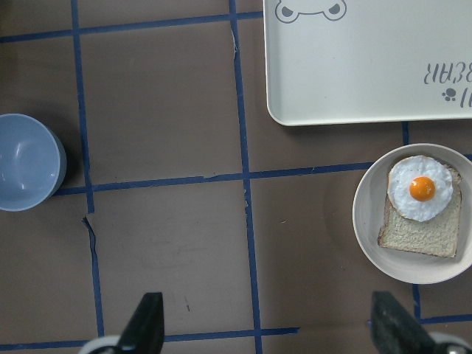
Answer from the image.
- If the image were rotated 180 degrees, which side would the bread at 435,236 be on, left or right?
= left
- Scanning the photo from top to bottom, do you reach the bread at 435,236 after the fried egg at 420,181?
= yes
- If a curtain were drawn across the photo starting from the left edge, would the bread at 435,236 be hidden before the centre is?
= no
- With y growing downward, would a filter keeping objects whose y is smaller than the y of the bread at 435,236 keep the fried egg at 420,181?
= yes
